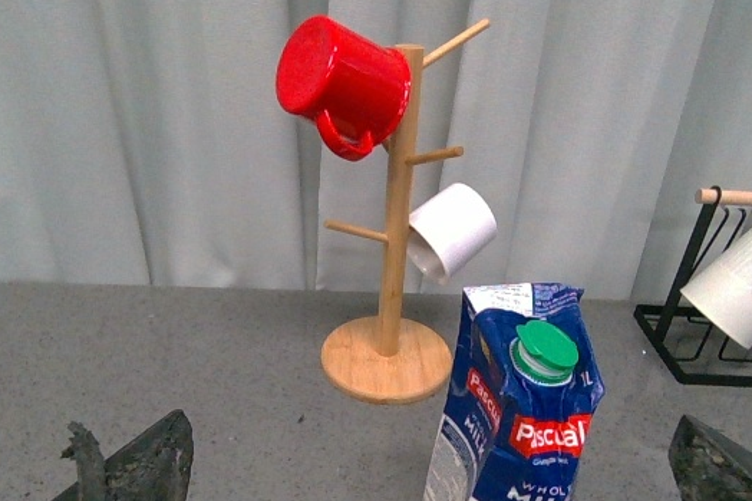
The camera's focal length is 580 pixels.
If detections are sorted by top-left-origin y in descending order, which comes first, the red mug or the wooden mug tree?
the wooden mug tree

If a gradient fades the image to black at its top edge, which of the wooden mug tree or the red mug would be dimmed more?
the red mug

